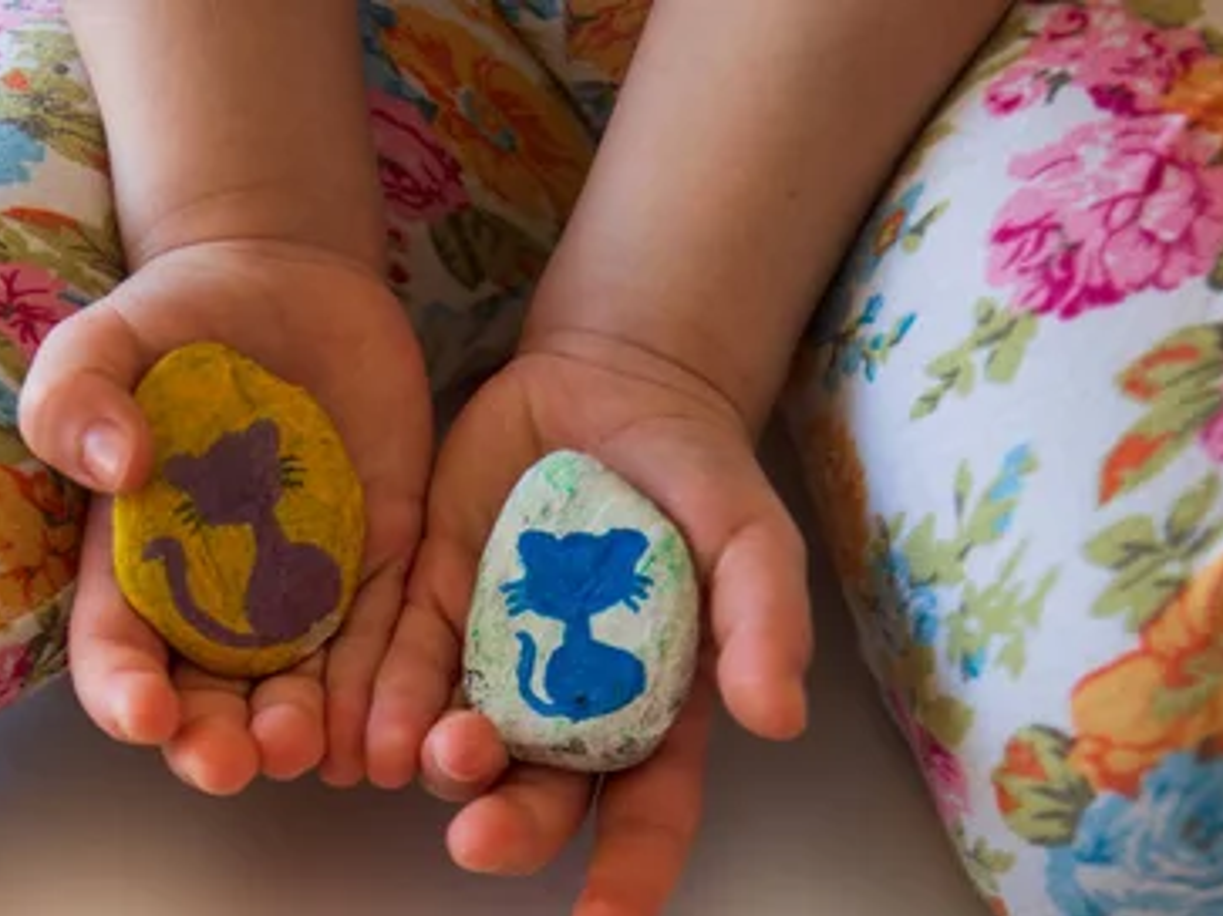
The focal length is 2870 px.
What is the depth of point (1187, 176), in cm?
49.0
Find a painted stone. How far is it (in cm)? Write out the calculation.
Location: (240, 516)
Endpoints: (220, 348), (257, 675)
Size in pixels = √((257 - 220)² + (675 - 348)²) = 329 px
True size ≈ 5.7 cm
Distance from the camera = focal length · true size / size in pixels = 2870 · 5.7 / 329 = 49.7 cm
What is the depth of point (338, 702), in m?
0.50
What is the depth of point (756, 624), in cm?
46.9
